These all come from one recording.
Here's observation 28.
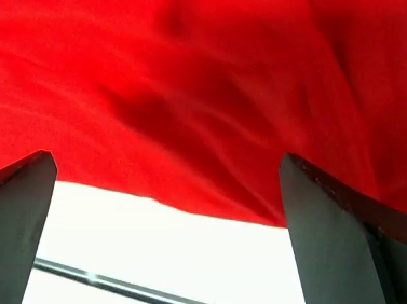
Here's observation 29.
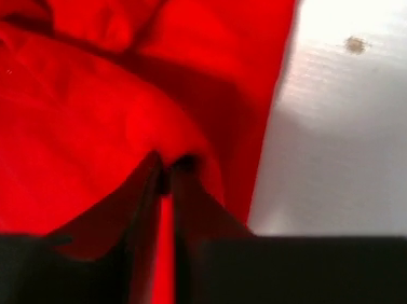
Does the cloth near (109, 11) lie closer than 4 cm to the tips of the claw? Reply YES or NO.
NO.

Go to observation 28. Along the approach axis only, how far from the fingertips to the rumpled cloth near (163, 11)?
The forward distance from the fingertips along the tool axis to the rumpled cloth near (163, 11) is 4.9 cm.

